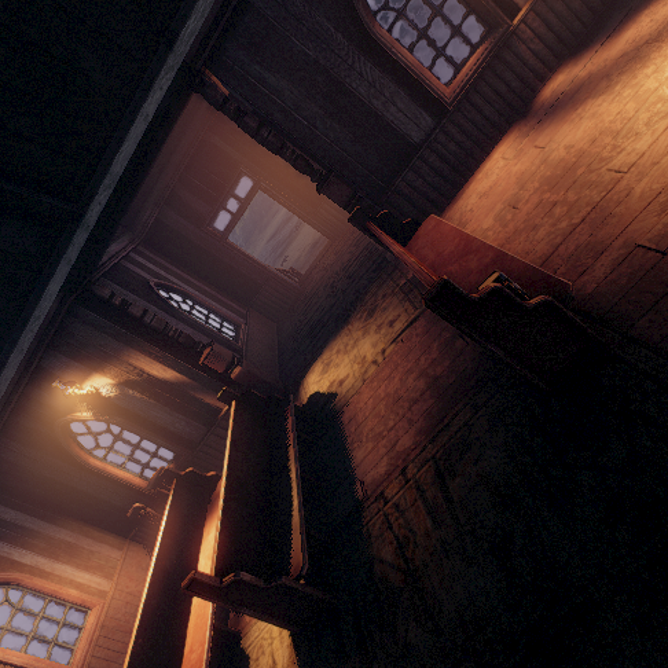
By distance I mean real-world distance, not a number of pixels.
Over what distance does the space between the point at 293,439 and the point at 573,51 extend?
6.17 meters

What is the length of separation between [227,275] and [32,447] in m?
5.38

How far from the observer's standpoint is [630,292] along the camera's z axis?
3285 millimetres

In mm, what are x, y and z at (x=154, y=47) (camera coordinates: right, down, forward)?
(-2229, -3549, 5284)

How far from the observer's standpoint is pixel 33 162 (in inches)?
204

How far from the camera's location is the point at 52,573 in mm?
7090

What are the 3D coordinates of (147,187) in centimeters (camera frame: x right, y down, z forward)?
(-414, -325, 948)

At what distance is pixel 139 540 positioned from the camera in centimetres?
846

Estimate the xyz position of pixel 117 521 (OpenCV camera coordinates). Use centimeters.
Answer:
(-417, 359, 824)

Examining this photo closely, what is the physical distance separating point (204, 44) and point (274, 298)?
6296 mm

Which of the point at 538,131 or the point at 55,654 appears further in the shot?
the point at 55,654

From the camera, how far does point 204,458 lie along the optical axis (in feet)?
25.7

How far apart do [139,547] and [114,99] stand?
782 cm

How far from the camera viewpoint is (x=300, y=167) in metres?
6.13

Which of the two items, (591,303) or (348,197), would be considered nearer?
(591,303)

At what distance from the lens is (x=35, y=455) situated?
7391mm

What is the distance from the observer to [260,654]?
448 cm

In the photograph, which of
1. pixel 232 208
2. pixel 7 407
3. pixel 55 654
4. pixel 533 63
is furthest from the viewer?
pixel 232 208

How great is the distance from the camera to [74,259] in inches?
238

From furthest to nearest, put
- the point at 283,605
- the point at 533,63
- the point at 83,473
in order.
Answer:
the point at 83,473, the point at 533,63, the point at 283,605

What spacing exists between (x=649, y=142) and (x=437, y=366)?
2.67m

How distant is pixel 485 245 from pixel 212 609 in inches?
189
